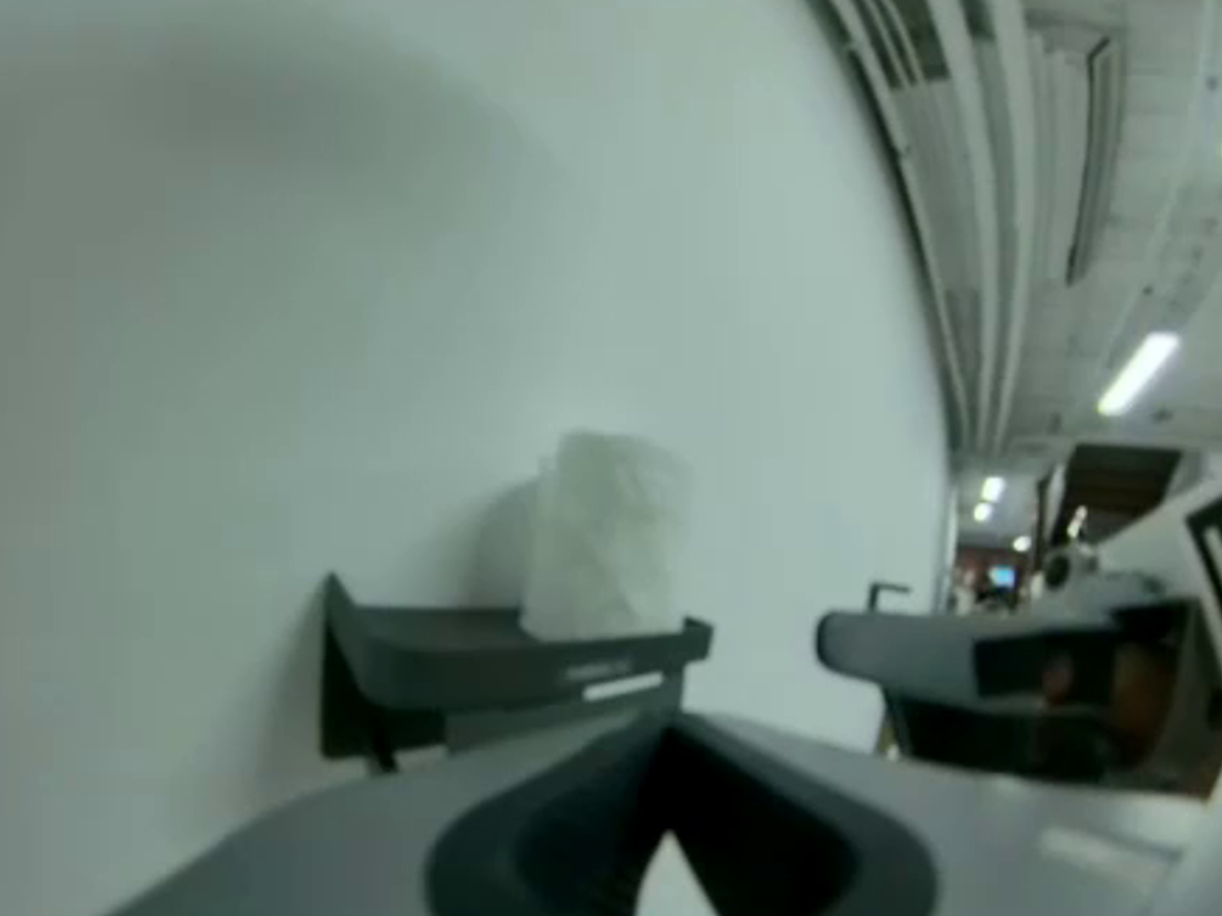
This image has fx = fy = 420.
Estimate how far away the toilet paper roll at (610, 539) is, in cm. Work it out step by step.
Physical span ≈ 7.3 cm
Edges: (533, 534), (685, 544)
Span in the image = √((685 - 533)² + (544 - 534)²) = 152 px
Distance from the camera = focal length × physical span / span in the image = 420 × 7.3 / 152 = 20.2 cm
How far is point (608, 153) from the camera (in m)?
0.265
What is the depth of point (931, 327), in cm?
203.6
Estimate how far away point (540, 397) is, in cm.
24.7
